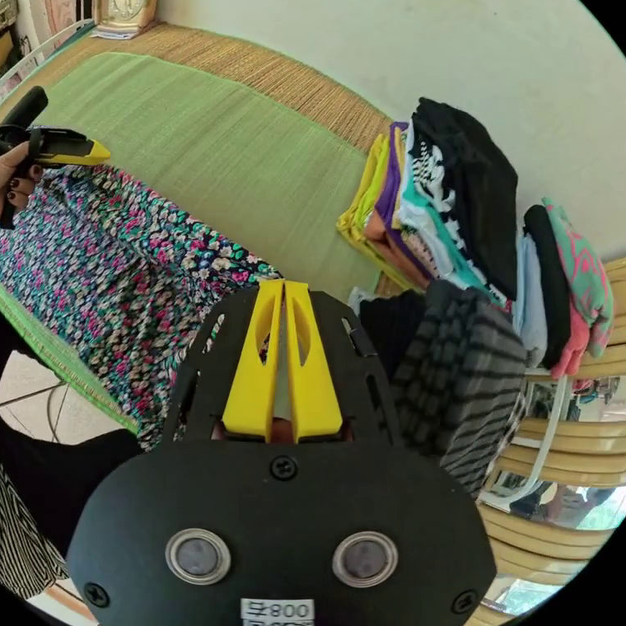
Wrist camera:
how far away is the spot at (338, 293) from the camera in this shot The camera is 33.0 cm from the spot at (338, 293).
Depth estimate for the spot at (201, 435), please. That's 5.5 cm.
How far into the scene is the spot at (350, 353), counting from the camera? About 8.3 cm from the camera.
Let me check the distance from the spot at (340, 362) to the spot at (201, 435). Looks like 5.0 cm.
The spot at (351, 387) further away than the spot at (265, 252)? no
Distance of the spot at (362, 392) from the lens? Approximately 7.2 cm.
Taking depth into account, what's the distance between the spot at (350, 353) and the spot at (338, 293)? Just about 25.1 cm.
